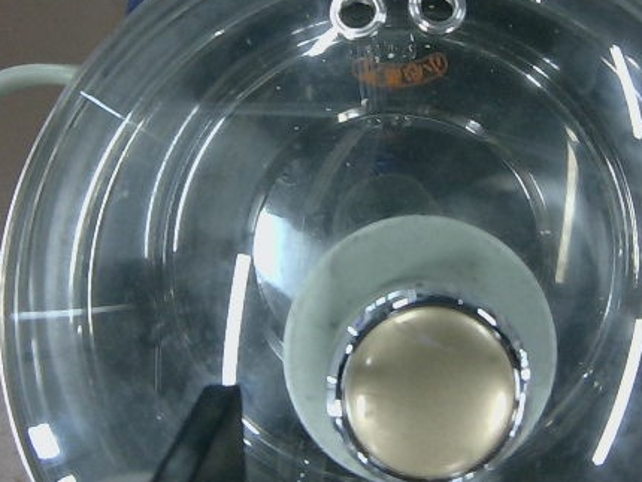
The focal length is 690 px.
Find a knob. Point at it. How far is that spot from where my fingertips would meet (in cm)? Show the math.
Where the fingertips would meet: pixel (448, 400), depth ≈ 16.0 cm
Knob: pixel (432, 388), depth ≈ 14.4 cm
Ahead = object depth − fingertip depth = 14.4 − 16.0 = -1.6 cm
Right of the fingertips ≈ -0.4 cm
Down from the fingertips ≈ -0.8 cm
Straight-line distance = √(ahead² + right² + down²) = √((-1.6)² + (-0.4)² + (-0.8)²) = 1.8 cm
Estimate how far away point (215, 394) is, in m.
0.14
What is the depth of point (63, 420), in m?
0.20
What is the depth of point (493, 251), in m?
0.17
